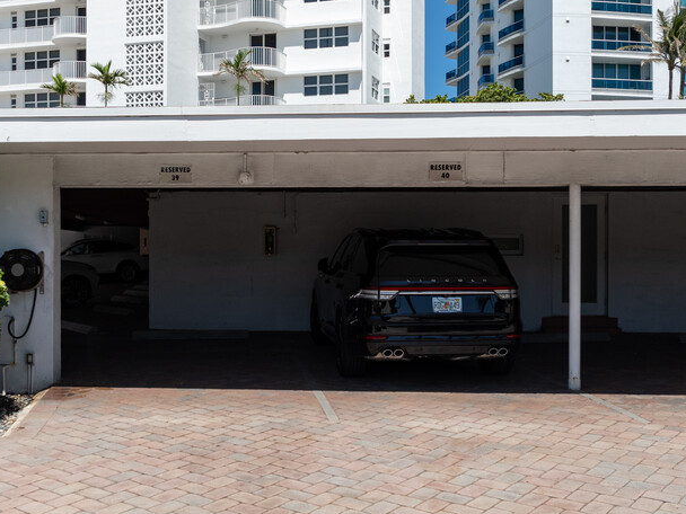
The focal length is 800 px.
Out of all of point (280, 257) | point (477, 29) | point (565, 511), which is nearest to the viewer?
point (565, 511)

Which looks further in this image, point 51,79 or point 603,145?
point 51,79

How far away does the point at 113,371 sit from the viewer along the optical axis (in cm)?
967

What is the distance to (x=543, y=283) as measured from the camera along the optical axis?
12898 mm

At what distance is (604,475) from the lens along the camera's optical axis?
5.73 m

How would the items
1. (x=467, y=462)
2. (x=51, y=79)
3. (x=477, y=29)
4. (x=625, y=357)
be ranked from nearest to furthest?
(x=467, y=462)
(x=625, y=357)
(x=51, y=79)
(x=477, y=29)

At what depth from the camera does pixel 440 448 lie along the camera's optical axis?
6365 mm

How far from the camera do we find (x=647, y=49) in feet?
168

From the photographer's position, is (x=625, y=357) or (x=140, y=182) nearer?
(x=140, y=182)

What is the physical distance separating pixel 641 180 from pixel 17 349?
6900 millimetres

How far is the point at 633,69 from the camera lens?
2068 inches

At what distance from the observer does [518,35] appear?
5623 centimetres

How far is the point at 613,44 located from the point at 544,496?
171ft

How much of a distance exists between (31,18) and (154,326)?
135 feet

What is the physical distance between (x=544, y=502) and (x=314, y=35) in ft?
136

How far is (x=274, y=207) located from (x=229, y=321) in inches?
79.3

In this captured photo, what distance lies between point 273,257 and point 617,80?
45.1 m

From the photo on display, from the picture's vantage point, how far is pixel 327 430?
6.92 metres

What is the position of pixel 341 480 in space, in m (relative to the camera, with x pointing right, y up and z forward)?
(-0.01, -1.55, 5.57)

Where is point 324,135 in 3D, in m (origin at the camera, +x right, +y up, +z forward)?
(-0.17, 1.11, 7.23)

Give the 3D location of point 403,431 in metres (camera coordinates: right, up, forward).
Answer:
(0.51, -1.49, 6.88)

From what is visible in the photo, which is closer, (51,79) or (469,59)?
(51,79)

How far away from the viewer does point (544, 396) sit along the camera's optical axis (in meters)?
8.37
